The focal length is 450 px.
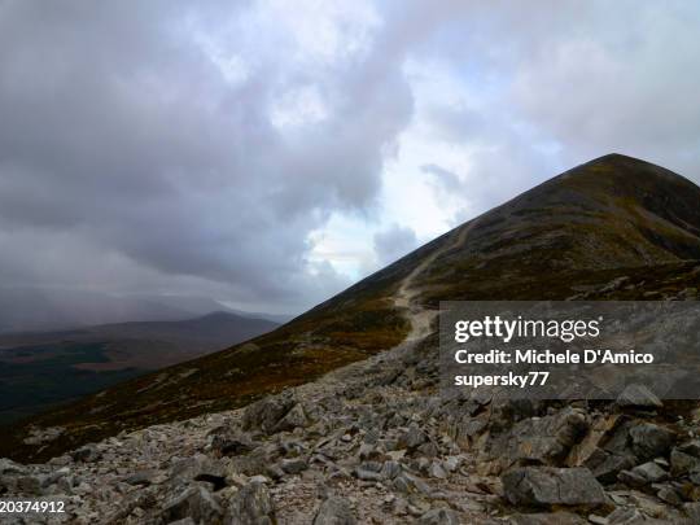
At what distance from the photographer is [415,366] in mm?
36335

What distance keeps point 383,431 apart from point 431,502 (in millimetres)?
7139

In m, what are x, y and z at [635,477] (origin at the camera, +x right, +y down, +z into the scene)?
(7.61, 5.73, 11.65)

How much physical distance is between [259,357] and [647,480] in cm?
6375

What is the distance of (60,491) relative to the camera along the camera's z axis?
664 inches

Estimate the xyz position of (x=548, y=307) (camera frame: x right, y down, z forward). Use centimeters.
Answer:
(1721, 394, 3813)

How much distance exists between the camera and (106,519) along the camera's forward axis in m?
14.0

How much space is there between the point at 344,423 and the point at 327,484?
8251 millimetres

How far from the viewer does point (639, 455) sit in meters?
12.7

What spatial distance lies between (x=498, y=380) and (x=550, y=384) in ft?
11.8

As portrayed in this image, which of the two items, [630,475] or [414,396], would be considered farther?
[414,396]

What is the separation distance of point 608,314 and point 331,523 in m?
24.5

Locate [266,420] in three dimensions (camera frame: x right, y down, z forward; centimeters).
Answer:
(-452, 863, 2467)

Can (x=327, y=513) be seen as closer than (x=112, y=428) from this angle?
Yes

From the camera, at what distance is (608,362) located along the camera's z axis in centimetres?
2050

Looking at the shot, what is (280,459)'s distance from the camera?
16.4 meters

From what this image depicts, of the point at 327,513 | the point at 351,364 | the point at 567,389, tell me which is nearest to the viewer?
the point at 327,513

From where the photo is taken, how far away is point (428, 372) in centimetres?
3344

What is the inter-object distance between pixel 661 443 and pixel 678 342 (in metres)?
9.04

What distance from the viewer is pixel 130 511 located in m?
13.8

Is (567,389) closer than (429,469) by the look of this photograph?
No

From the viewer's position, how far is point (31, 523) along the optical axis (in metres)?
14.2

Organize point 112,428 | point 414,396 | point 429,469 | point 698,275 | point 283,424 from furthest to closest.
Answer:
point 112,428 > point 698,275 > point 414,396 > point 283,424 > point 429,469
